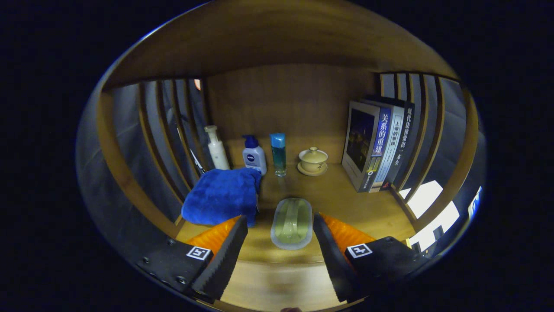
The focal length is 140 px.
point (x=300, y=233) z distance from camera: 21.3 cm
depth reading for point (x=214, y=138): 37.5 cm
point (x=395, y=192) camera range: 28.2 cm
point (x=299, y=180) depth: 41.1 cm
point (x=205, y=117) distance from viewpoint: 38.1 cm
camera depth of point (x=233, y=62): 24.8 cm
